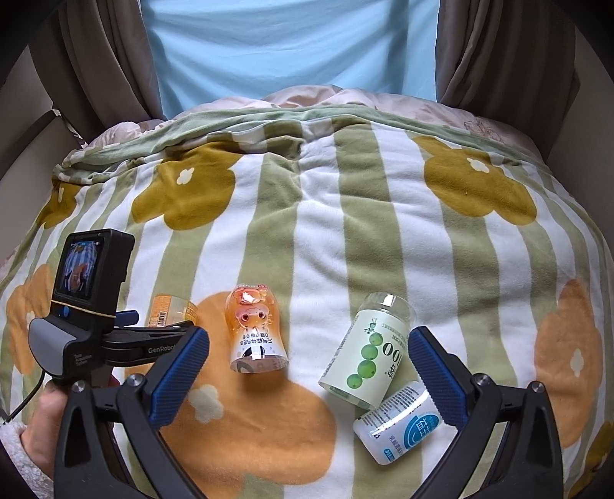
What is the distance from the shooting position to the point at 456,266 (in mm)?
264

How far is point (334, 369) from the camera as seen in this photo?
188 mm

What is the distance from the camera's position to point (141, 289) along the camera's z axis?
0.979ft

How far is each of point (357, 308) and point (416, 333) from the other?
161 millimetres

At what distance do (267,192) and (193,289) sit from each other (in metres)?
0.185

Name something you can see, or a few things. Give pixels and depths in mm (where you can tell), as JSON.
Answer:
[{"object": "orange cartoon-print cup", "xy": [255, 332], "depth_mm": 209}, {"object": "green-dotted cup", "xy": [368, 355], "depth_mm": 184}, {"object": "blue sheet", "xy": [288, 50]}, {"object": "blue-labelled cup", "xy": [403, 426], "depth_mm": 154}]

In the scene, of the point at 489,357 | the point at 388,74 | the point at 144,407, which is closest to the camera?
the point at 144,407

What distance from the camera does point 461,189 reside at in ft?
0.992

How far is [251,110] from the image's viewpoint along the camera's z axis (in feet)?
1.466

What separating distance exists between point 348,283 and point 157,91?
1015 millimetres

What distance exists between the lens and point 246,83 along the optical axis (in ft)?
2.263

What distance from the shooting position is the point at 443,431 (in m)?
0.177

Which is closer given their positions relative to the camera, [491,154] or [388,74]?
[491,154]

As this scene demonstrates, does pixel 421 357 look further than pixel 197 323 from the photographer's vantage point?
No

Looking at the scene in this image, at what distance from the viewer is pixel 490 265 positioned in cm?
25.1

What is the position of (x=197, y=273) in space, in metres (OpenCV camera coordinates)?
(-0.154, 0.016, 0.304)

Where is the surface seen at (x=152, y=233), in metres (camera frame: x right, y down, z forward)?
(-0.269, -0.050, 0.344)

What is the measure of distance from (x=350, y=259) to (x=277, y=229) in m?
0.111
